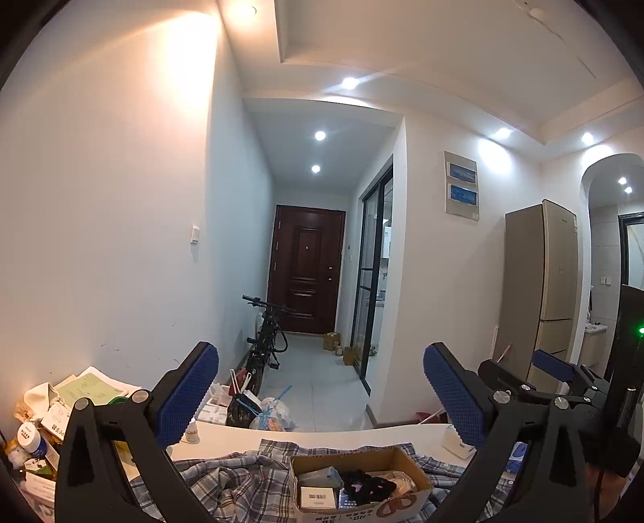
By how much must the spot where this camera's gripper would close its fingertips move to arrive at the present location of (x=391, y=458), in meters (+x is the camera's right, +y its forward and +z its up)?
(0.135, 0.236, -0.327)

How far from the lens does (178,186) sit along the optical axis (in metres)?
0.96

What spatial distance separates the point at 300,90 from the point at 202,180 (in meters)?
1.03

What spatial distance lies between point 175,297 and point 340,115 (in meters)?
1.76

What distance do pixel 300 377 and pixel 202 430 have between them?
2136mm

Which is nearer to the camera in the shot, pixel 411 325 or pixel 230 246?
pixel 411 325

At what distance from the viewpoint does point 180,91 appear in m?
0.73

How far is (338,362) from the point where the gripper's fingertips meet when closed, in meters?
3.10

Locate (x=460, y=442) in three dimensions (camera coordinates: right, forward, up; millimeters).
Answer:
(331, 415, -408)

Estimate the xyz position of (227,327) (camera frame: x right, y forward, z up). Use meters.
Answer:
(-0.808, 1.976, -0.475)

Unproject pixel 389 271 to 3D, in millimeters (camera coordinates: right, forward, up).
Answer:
(498, 1767, 3)

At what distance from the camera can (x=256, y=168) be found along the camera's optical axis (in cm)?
241.0

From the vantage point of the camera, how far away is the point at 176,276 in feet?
3.52

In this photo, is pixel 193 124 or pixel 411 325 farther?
pixel 411 325

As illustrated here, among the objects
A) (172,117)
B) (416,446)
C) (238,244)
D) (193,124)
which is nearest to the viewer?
(416,446)

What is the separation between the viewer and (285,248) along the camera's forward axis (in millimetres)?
4176

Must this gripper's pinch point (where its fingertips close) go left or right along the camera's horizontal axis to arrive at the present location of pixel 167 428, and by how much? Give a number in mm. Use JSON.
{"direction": "left", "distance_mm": 54}

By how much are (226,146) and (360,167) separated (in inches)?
72.16

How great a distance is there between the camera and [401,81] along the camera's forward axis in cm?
126.5

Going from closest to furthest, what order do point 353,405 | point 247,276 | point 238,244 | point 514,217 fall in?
point 514,217 → point 353,405 → point 238,244 → point 247,276

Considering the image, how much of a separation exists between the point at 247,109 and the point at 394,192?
138.3 centimetres

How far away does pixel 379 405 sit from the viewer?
5.236 feet

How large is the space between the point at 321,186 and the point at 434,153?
2464mm

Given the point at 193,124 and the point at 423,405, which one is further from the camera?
the point at 423,405

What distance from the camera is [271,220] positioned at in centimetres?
380.7

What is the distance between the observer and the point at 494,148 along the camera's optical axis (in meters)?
1.60

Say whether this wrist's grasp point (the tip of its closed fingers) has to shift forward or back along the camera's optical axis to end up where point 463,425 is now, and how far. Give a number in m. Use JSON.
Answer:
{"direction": "back", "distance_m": 0.063}
